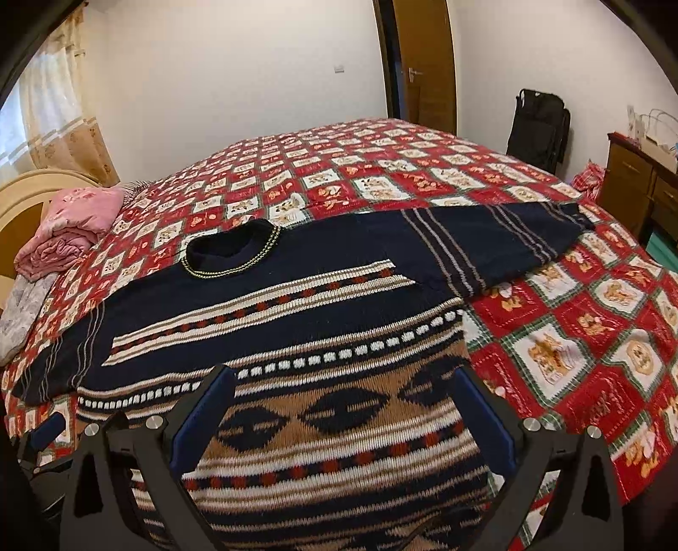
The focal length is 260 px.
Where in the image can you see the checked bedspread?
[593, 339]

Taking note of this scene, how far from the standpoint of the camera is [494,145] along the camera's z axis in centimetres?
194.6

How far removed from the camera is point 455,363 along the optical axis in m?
0.206

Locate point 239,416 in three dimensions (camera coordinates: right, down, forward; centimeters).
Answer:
(-8.8, 10.7, 19.3)

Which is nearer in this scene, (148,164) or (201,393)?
(201,393)

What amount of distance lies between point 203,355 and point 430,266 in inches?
10.62

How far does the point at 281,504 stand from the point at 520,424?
18.4 centimetres

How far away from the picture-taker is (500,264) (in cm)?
27.6

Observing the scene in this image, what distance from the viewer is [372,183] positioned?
509 mm

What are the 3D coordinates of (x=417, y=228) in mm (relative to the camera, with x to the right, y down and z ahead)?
(105, -89, 348)

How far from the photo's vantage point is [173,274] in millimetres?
348

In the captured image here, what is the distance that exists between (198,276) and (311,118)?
7.091ft

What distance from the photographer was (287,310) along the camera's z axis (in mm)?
275

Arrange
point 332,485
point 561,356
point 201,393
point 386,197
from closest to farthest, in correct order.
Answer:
point 201,393, point 332,485, point 561,356, point 386,197

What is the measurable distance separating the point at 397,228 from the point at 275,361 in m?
0.238

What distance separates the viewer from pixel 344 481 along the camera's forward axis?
161 mm

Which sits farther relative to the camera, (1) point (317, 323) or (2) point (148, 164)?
(2) point (148, 164)

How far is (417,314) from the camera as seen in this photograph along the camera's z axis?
24.3 centimetres
